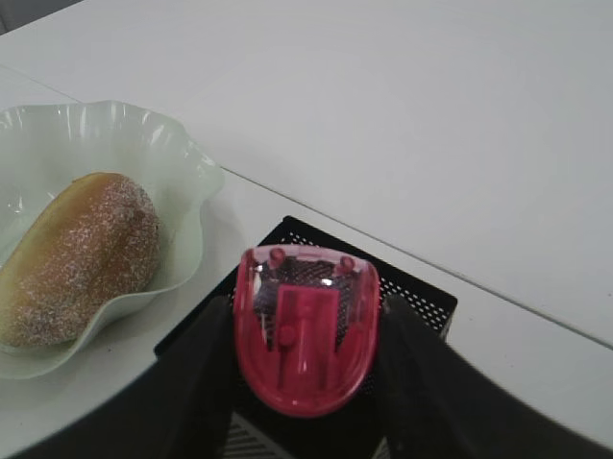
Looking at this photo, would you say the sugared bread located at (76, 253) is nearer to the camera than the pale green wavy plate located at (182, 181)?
Yes
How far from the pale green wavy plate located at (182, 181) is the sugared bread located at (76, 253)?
97 millimetres
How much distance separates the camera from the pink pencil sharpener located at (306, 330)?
112 millimetres
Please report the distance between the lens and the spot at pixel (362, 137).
404 millimetres
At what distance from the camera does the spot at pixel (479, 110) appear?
423 millimetres
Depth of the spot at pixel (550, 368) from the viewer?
253 millimetres
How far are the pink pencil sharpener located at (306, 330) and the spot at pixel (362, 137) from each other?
313 millimetres
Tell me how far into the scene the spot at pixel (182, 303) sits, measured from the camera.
293 millimetres
